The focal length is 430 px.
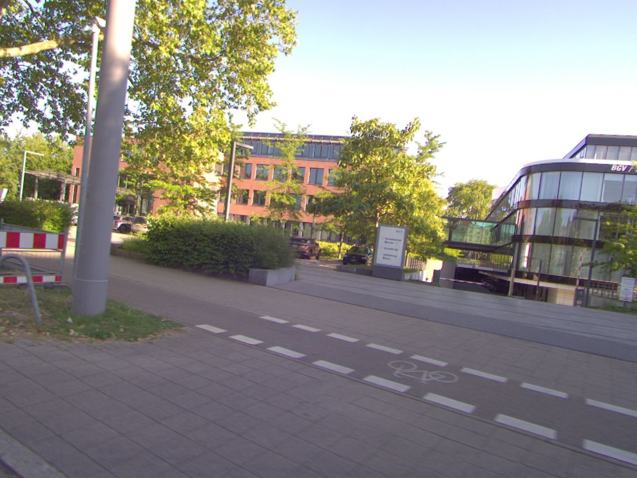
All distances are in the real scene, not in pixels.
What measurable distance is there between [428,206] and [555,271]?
2766 cm

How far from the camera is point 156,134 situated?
16.3m

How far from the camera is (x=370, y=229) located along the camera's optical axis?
2505cm

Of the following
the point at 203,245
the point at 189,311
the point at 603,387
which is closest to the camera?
the point at 603,387

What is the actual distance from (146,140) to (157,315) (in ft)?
36.9

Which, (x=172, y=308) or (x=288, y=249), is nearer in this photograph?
(x=172, y=308)

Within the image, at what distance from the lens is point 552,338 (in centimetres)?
893

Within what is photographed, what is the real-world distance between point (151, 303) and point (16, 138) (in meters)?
81.9

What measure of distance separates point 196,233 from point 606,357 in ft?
35.4

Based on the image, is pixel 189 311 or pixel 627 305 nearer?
pixel 189 311

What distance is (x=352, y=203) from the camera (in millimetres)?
22221

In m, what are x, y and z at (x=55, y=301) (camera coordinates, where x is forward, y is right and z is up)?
(6.68, -4.12, -0.94)

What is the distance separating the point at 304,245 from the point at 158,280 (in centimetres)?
2213

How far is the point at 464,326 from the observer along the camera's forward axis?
922 centimetres

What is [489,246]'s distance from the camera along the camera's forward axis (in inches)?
2691

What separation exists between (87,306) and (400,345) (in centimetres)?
464

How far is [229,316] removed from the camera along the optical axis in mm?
7507

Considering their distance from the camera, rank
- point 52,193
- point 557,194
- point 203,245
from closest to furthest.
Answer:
1. point 203,245
2. point 557,194
3. point 52,193

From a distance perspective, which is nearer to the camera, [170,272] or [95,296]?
[95,296]

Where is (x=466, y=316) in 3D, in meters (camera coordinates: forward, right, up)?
(10.78, 3.68, -1.87)

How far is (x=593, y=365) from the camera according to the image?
6.82 meters

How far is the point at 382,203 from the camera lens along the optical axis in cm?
2116

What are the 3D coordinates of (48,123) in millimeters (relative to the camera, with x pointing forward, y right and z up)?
(16420, -10249, 4191)
